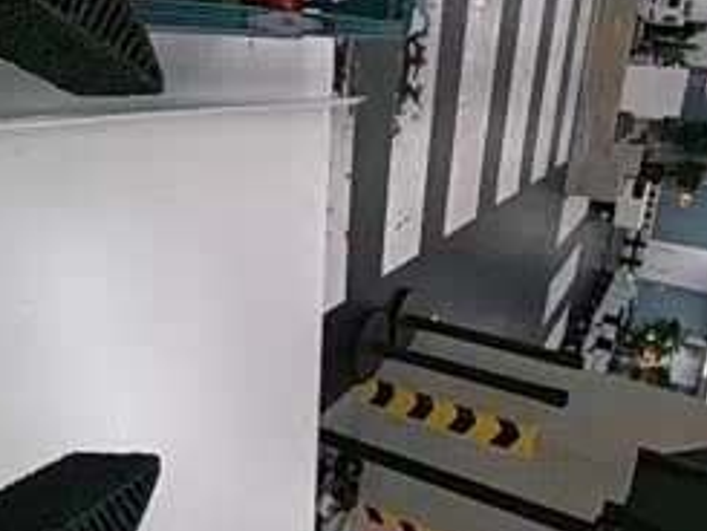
The point at (552, 209) or the point at (391, 318): which one is nearer the camera?
=> the point at (391, 318)
Which sits further from the lens, the point at (327, 417) or the point at (76, 108)?
=> the point at (327, 417)
Can you measure the point at (391, 318) to the point at (217, 38) (m)?
=> 2.53 m
Measured from the camera, is the point at (217, 38) farther than the point at (353, 316)?
=> no
Report the point-to-point distance between the point at (359, 281) and the point at (353, 316). I need it in m.
=> 0.15 m
distance camera the point at (359, 281)
I need it in m.
=> 2.61 m
